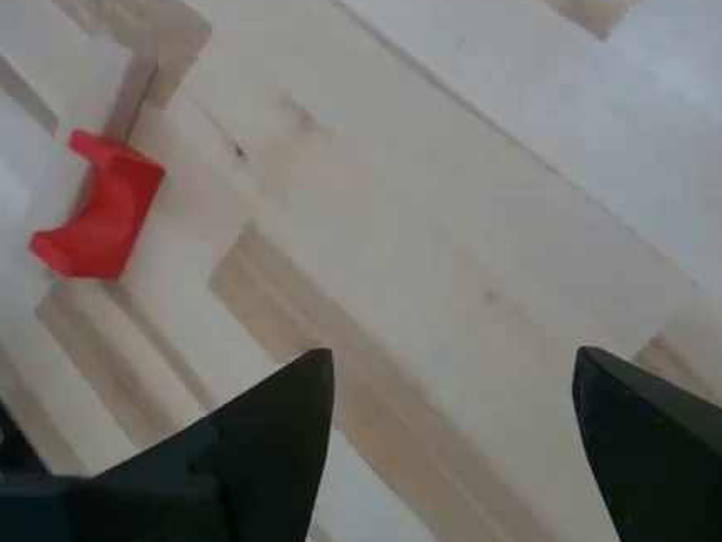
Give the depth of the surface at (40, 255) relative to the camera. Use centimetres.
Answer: 25.7 centimeters.
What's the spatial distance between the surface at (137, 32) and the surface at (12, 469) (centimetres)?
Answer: 23.4 centimeters.
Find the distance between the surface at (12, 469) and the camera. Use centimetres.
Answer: 29.5 centimeters.
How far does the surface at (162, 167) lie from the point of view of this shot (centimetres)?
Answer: 26.7 centimeters.
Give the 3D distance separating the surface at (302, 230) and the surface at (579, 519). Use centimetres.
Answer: 15.4 centimeters.
